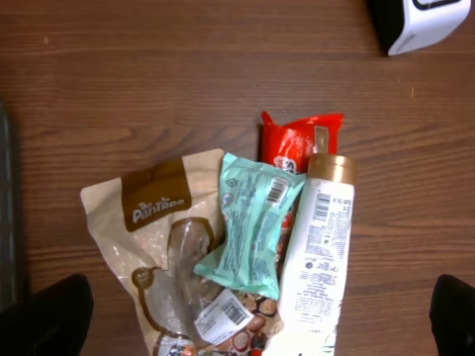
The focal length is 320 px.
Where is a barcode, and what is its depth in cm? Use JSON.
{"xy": [322, 204], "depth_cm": 30.2}
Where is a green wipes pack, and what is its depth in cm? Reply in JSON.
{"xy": [260, 189], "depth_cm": 31.2}
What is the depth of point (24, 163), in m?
0.327
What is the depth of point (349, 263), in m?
0.381
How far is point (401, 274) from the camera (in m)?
0.390
